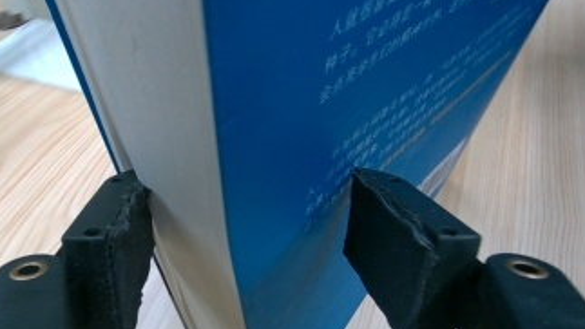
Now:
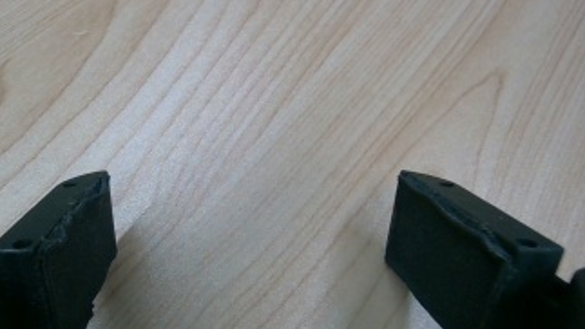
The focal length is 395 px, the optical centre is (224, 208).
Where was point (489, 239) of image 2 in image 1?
on the gripper
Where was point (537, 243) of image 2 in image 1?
on the gripper
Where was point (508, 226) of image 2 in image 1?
on the gripper
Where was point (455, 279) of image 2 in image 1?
on the gripper
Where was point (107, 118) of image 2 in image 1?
out of view
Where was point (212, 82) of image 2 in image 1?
out of view
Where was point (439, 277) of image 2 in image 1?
on the gripper
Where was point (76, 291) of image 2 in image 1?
on the gripper
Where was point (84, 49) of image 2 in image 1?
out of view
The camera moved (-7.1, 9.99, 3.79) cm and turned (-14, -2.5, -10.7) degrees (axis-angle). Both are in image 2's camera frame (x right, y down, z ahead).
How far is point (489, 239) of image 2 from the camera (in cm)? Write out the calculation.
Same point in image 1: it moves with the camera, so can't triangulate
Depth ≈ 6.4 cm
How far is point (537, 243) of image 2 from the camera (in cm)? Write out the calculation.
Same point in image 1: it moves with the camera, so can't triangulate
Depth ≈ 6.1 cm
